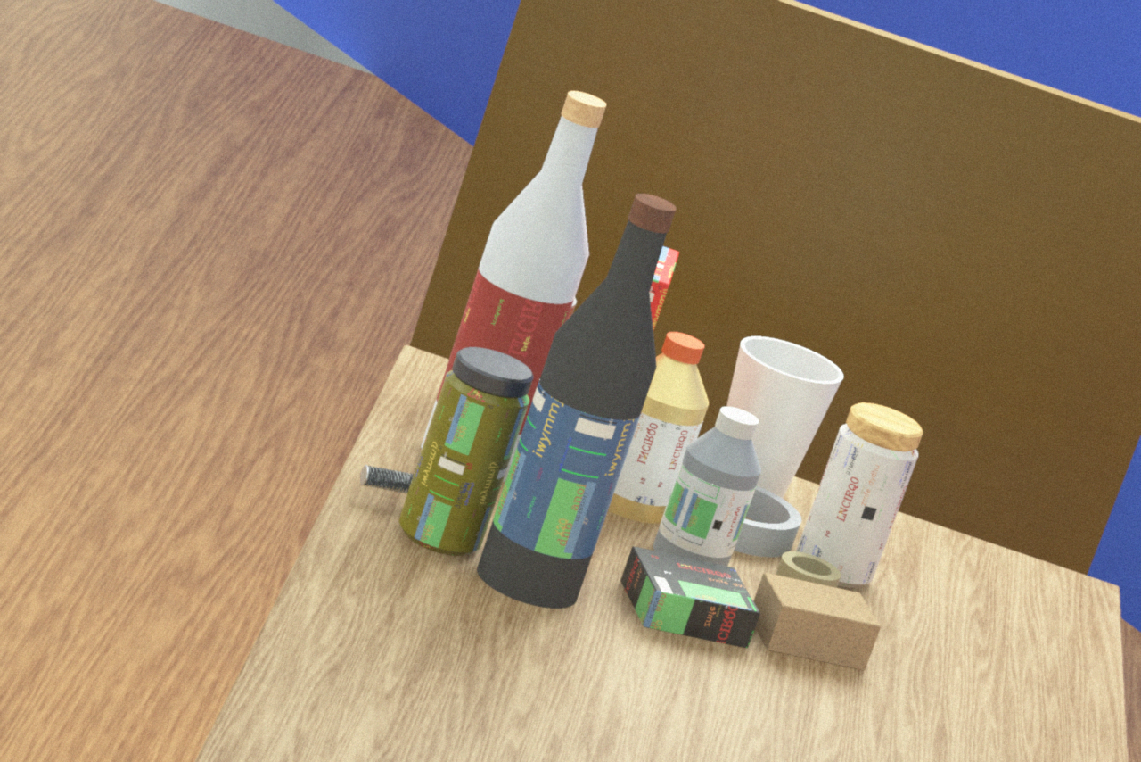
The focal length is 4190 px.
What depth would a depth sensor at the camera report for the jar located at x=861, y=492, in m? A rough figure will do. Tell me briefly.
Roughly 3.2 m.
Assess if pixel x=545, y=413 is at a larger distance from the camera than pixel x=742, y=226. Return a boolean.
False
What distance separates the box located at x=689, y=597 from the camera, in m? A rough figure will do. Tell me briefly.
Close to 3.0 m.
